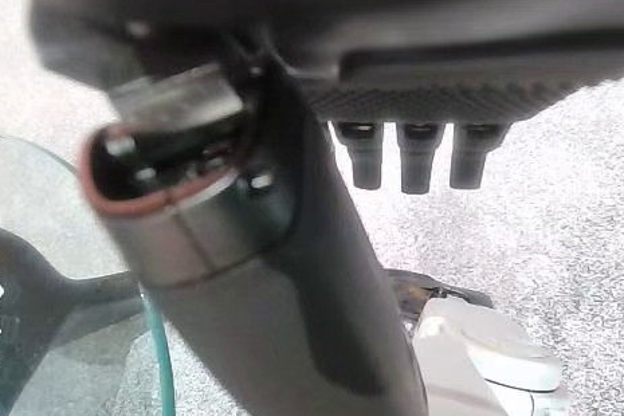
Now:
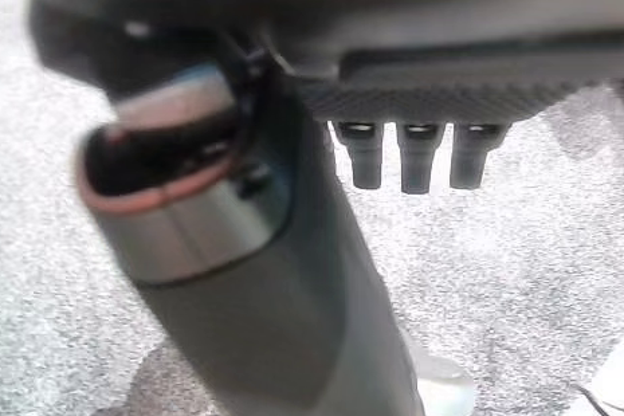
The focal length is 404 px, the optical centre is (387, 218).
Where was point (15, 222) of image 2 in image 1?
hidden
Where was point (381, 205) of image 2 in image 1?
[528, 219]
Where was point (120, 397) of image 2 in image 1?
hidden
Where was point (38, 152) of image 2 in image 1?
hidden
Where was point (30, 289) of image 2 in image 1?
hidden
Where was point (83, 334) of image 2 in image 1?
hidden
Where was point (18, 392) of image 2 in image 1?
hidden
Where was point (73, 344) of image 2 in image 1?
hidden
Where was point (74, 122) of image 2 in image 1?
hidden
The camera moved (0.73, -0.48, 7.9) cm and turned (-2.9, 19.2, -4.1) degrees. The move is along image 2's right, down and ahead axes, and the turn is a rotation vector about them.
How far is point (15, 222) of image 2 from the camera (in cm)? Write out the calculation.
Match in image 1: hidden, so can't triangulate
Depth ~ 46.5 cm
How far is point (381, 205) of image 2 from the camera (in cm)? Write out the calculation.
Match in image 1: (528, 219)
Lens distortion: small
Without the rotation = (528, 219) rotated by (2.9, -19.2, 4.1) degrees = (388, 204)
Disparity in x = 388 - 381 = 7 px, too small to triangulate
Depth ~ 54.6 cm
